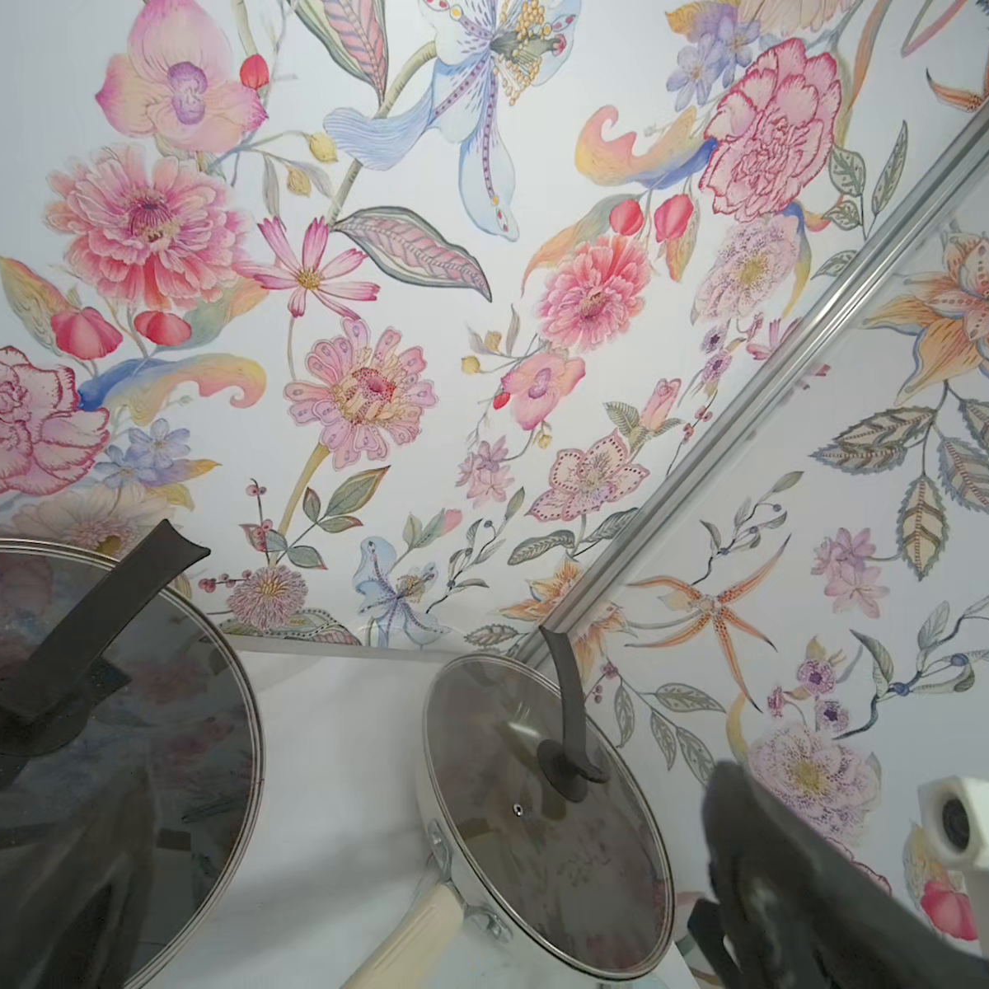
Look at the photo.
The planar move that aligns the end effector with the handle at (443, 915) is 7 mm to the right and 347 mm down.
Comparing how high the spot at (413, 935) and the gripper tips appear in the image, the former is lower.
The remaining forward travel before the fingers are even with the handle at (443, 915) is 160 mm.
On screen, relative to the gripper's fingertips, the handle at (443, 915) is lower.
